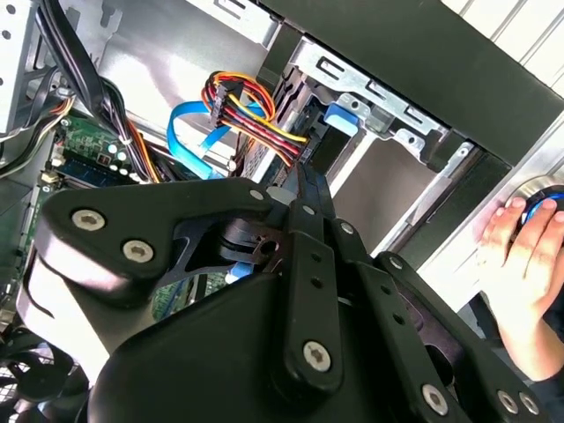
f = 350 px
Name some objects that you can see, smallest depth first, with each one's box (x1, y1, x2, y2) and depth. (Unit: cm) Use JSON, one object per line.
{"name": "blue flat cable", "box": [167, 101, 264, 180], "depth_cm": 15.7}
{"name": "multicolored power cable", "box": [202, 72, 308, 167], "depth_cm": 17.0}
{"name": "black cable bundle", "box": [36, 0, 160, 182], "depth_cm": 20.5}
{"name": "black cable bundle", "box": [23, 67, 58, 129], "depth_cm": 22.5}
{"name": "black cable bundle", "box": [0, 115, 57, 179], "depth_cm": 30.3}
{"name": "green circuit board", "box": [62, 116, 130, 167], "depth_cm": 30.6}
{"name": "black fan", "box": [0, 326, 88, 423], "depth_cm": 32.0}
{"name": "green circuit board", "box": [16, 187, 51, 281], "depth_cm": 35.6}
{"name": "green circuit board", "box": [152, 281, 190, 321], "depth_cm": 39.9}

